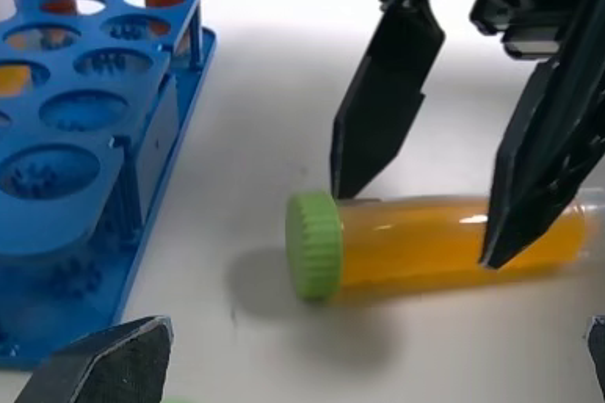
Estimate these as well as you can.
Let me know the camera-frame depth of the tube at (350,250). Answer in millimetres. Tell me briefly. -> 196 millimeters from the camera.
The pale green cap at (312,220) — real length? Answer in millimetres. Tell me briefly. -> Somewhere around 35 millimeters.
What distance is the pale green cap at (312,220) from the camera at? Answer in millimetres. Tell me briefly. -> 192 millimeters or so.
